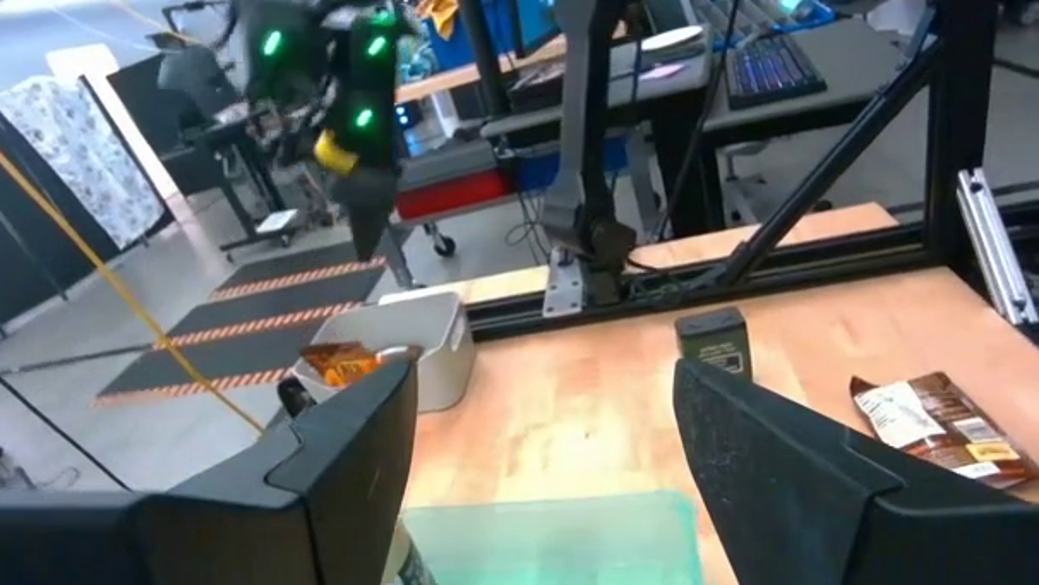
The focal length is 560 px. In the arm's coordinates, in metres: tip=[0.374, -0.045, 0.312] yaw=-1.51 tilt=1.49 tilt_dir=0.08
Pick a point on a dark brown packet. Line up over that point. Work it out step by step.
Dark brown packet: pixel (948, 450)
Spot straight below the gripper: below the image
Gap right in the image ≈ 0.247 m
Gap up in the image ≈ 0.221 m
Image right, in the arm's axes = (cos(yaw), sin(yaw)) = (cos(-1.51), sin(-1.51)) = (0.061, -0.998)
Image up, in the arm's axes = (-sin(yaw), cos(yaw)) = (0.998, 0.061)
Move = gap right * image right + gap up * image up = 0.247 * (0.061, -0.998) + 0.221 * (0.998, 0.061) = (0.236, -0.233) m
Target = tip + move = (0.374, -0.045) + (0.236, -0.233) = (0.610, -0.278) m
Length of the move = sqrt(0.236^2 + (-0.233)^2) = 0.332 m
Already lined up (within 0.02 m)? 0.332 >= 0.02, so no
